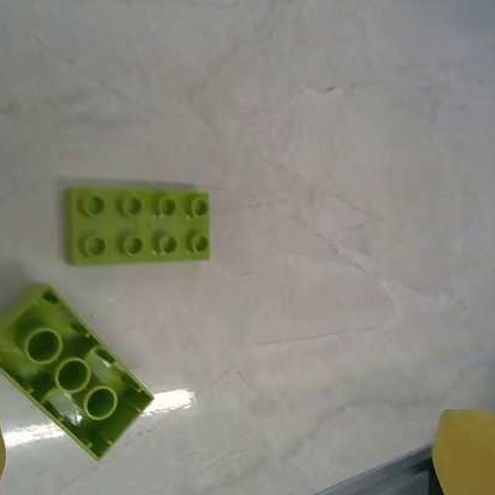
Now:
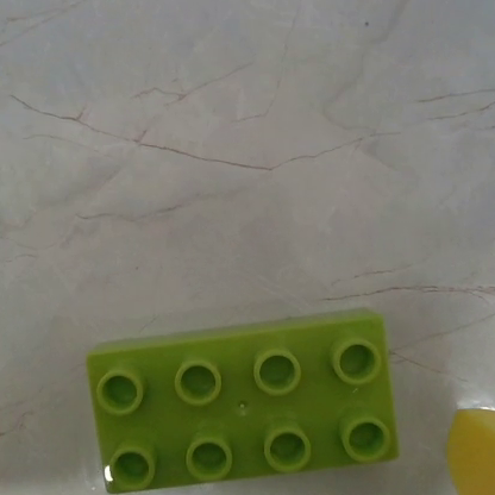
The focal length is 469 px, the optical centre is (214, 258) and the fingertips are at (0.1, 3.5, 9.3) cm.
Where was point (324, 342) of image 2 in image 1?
[187, 197]
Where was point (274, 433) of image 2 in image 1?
[164, 236]
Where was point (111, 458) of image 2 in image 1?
[86, 240]
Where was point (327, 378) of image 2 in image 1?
[187, 214]
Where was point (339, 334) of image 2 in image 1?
[195, 195]
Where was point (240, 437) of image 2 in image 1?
[148, 236]
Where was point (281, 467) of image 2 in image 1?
[165, 253]
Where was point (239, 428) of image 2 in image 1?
[148, 232]
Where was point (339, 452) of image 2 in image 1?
[190, 249]
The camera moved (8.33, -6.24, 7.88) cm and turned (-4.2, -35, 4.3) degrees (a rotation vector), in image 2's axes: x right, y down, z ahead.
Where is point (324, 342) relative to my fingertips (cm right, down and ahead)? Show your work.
In image 1: (187, 197)
Lens distortion: small
With the camera's turn undone = (187, 197) rotated by (4.2, 35, -4.3) degrees = (498, 137)
Shift in y = 137 - 342 = -205 px
Pixels from centre = 137 - 258 = -121 px
Depth = (focal length * move down - pixels from centre * move ahead) / shift = (469 * (-6.24) - (-121) * 7.88) / (-205) = (-2926.56 - (-953.48)) / (-205) = -1973.08 / (-205) = 9.6 cm
Right of the camera = (x - centre x) * depth / focal length = (324 - 214) * 9.6 / 469 = 2.3 cm
Down from the camera = (y - centre y) * depth / focal length = (342 - 258) * 9.6 / 469 = 1.7 cm
Offset = (right, down, depth) - fingertips = (2.3, 1.7, 9.6) - (0.1, 3.5, 9.3) = (2.2, -1.8, 0.3) cm
Between the fingers? maybe
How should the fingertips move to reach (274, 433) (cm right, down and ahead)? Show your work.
In image 1: (164, 236)
Lens distortion: small
With the camera's turn undone = (164, 236) rotated by (4.2, 35, -4.3) degrees = (470, 187)
Shift in y = 187 - 433 = -246 px
Pixels from centre = 187 - 258 = -71 px
Depth = (focal length * move down - pixels from centre * move ahead) / shift = (469 * (-6.24) - (-71) * 7.88) / (-246) = (-2926.56 - (-559.48)) / (-246) = -2367.08 / (-246) = 9.6 cm
Right of the camera = (x - centre x) * depth / focal length = (274 - 214) * 9.6 / 469 = 1.2 cm
Down from the camera = (y - centre y) * depth / focal length = (433 - 258) * 9.6 / 469 = 3.6 cm
Offset = (right, down, depth) - fingertips = (1.2, 3.6, 9.6) - (0.1, 3.5, 9.3) = (1.1, 0.1, 0.3) cm
Between the fingers? yes
